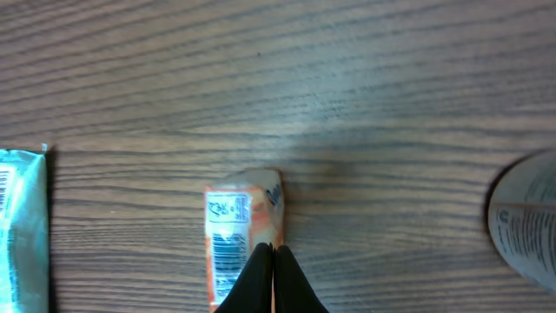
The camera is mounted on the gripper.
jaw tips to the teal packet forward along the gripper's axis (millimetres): 59
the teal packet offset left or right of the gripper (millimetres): left: 144
